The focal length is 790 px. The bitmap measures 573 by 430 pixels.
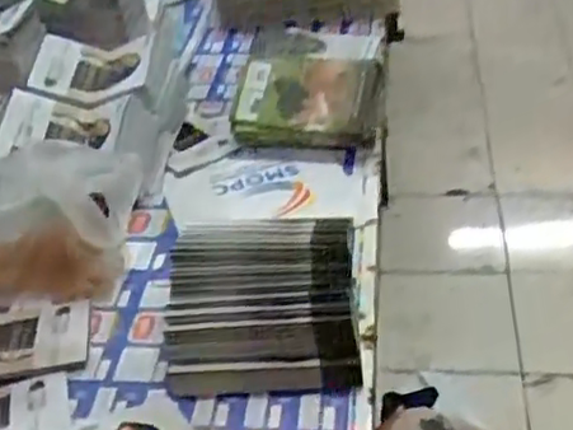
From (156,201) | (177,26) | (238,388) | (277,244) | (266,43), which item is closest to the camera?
(238,388)

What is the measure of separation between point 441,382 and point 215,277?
980 millimetres

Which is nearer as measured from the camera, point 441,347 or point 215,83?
point 215,83

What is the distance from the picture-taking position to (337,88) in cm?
103.8

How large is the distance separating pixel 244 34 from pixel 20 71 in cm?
41.2

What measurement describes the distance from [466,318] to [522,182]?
0.565m

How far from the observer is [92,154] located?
0.802 meters

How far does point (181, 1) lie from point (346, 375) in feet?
3.313

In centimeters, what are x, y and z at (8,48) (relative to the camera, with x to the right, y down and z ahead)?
(-37.5, -22.3, 106.1)

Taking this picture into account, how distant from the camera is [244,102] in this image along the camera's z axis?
1042 millimetres

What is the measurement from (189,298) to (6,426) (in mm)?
200

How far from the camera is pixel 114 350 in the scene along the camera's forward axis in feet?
2.657

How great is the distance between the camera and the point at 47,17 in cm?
114.9

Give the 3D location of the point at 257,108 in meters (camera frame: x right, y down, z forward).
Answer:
(-0.038, -0.139, 1.036)

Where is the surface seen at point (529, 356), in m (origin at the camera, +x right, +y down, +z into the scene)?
(0.498, 0.291, 1.638)

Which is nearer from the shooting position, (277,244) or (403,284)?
(277,244)

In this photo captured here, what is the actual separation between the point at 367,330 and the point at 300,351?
0.292 ft

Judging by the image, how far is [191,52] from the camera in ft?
4.303

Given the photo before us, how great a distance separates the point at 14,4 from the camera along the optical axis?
45.35 inches

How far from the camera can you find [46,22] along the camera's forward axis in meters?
1.140

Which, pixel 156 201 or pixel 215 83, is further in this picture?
pixel 215 83

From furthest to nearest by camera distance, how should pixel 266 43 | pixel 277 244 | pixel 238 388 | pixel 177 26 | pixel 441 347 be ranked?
1. pixel 441 347
2. pixel 177 26
3. pixel 266 43
4. pixel 277 244
5. pixel 238 388

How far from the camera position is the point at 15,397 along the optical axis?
0.743 m
